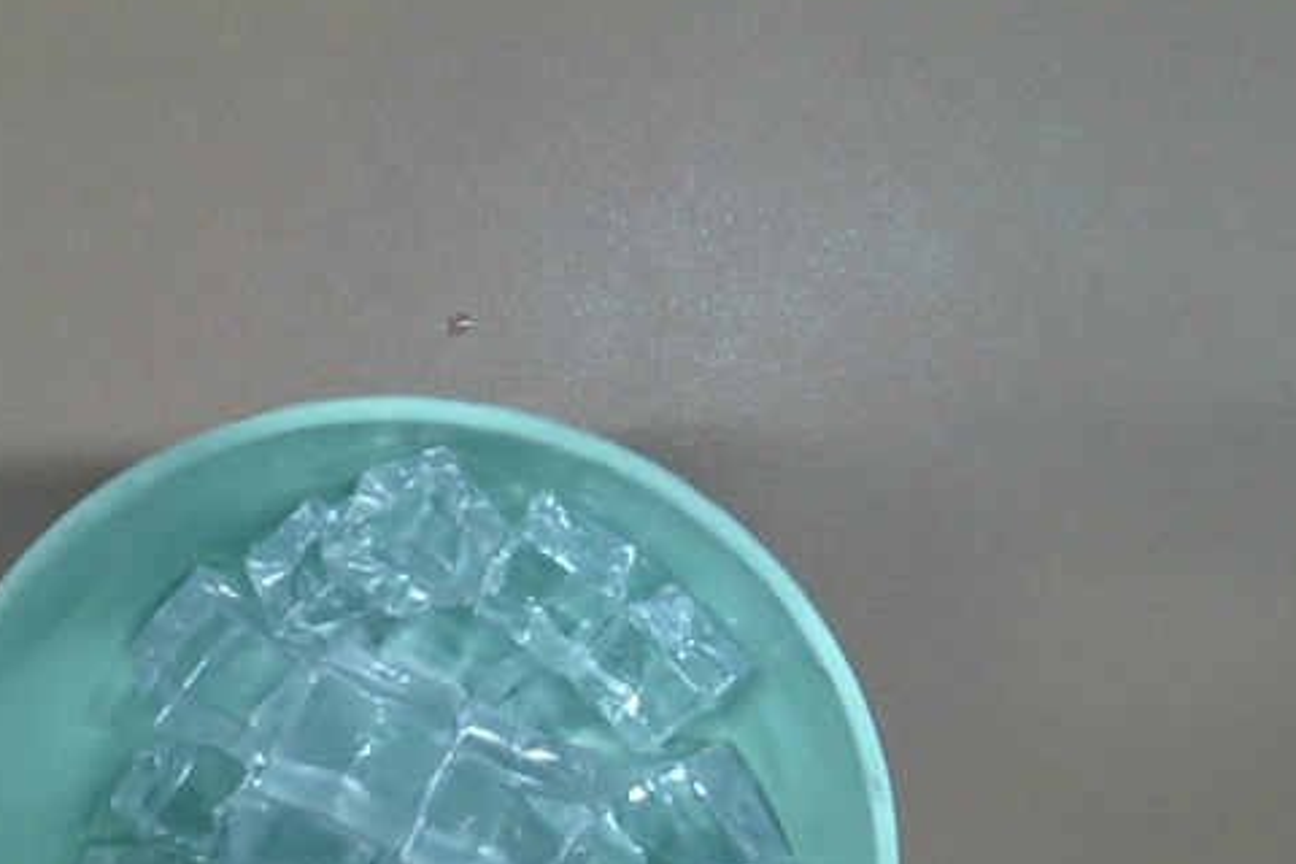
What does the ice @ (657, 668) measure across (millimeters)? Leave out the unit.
22
